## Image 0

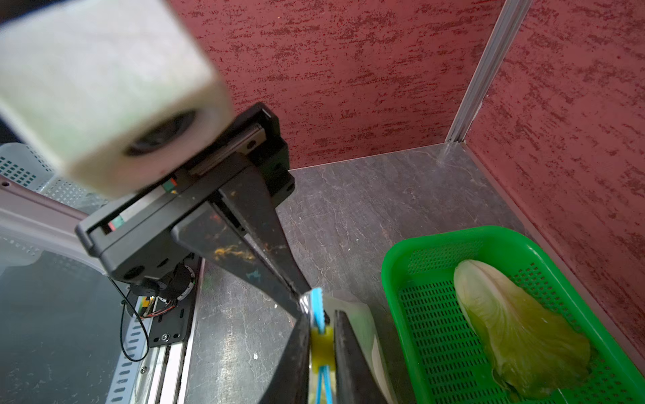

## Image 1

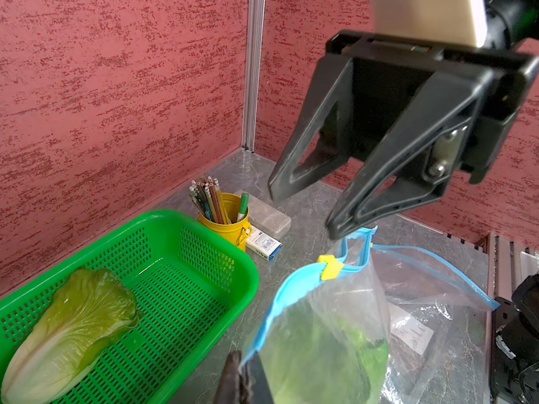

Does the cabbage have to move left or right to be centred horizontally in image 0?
left
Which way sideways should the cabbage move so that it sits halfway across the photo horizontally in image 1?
right
